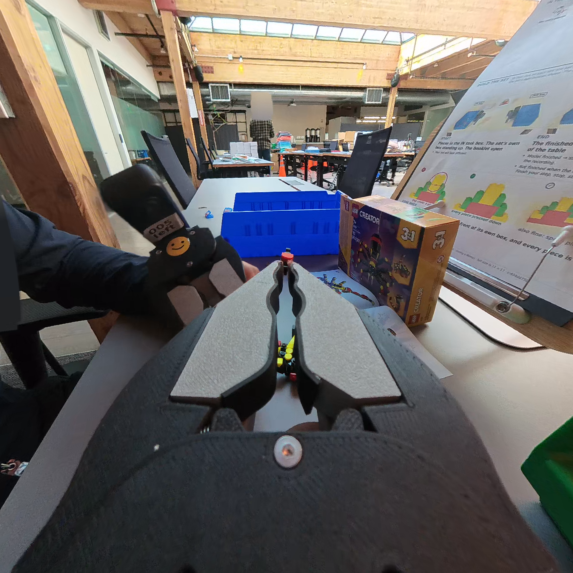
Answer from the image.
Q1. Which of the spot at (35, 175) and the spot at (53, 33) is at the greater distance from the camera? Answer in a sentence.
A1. Measured from the camera, the farther of the spot at (35, 175) and the spot at (53, 33) is the spot at (53, 33).

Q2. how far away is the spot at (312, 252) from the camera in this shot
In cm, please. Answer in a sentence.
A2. From the viewpoint of this photo, the spot at (312, 252) is 53.2 centimeters away.

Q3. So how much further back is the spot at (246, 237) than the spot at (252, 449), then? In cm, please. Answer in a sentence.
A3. Compared with the spot at (252, 449), the spot at (246, 237) is farther from the lens by 44.7 centimeters.

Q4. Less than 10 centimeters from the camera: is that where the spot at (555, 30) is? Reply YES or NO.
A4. NO

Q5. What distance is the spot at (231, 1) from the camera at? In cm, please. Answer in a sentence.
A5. The spot at (231, 1) has a depth from the camera of 379.8 centimeters.

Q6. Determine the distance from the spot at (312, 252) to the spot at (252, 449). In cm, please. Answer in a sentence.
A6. A straight line from the spot at (312, 252) to the spot at (252, 449) would be 49.8 centimeters long.

